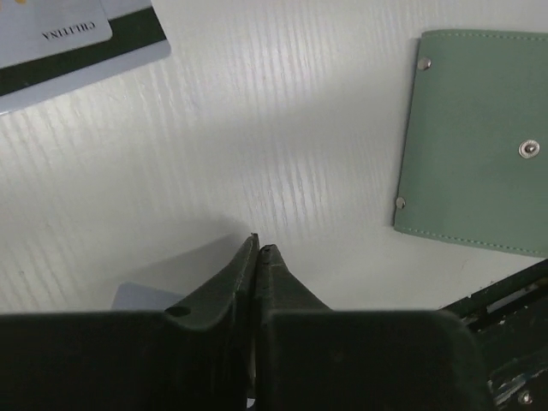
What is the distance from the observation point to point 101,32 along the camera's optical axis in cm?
12.4

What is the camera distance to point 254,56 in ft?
0.476

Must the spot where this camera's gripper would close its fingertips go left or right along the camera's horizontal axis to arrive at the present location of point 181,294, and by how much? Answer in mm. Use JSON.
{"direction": "left", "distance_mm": 37}

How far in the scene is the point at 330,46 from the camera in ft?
0.511

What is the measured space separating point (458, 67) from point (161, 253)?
6.49 inches

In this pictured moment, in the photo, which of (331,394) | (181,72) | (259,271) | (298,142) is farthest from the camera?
(298,142)

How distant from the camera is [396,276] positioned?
19.6 centimetres

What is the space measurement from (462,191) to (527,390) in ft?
0.689

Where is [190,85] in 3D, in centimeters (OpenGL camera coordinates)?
(-3.5, 5.2, -13.8)

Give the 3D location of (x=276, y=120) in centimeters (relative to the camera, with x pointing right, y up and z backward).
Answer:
(0.0, 4.1, -15.4)

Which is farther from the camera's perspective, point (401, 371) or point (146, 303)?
point (146, 303)

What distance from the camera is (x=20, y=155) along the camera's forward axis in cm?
12.3

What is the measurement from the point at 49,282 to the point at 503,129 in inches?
8.46

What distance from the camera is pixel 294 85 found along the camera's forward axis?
0.153 m

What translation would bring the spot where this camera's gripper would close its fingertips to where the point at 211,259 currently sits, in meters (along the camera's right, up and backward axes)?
(-0.024, -0.005, -0.007)

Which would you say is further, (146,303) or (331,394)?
(146,303)

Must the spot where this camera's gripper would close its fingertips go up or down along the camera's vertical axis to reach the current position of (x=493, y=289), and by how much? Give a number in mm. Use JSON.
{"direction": "down", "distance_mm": 37}

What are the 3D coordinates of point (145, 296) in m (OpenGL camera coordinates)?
(-0.058, -0.039, -0.148)

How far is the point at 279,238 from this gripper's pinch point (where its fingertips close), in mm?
19

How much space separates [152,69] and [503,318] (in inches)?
10.93

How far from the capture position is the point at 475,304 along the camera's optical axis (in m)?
0.229

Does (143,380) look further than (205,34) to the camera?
No

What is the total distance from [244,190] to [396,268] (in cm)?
10.3

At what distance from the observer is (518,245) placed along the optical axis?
0.163 meters

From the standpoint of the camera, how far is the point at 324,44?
0.507ft

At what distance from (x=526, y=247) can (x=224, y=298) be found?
15.6 centimetres

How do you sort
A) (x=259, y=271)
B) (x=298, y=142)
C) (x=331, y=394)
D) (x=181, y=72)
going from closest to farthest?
1. (x=331, y=394)
2. (x=259, y=271)
3. (x=181, y=72)
4. (x=298, y=142)
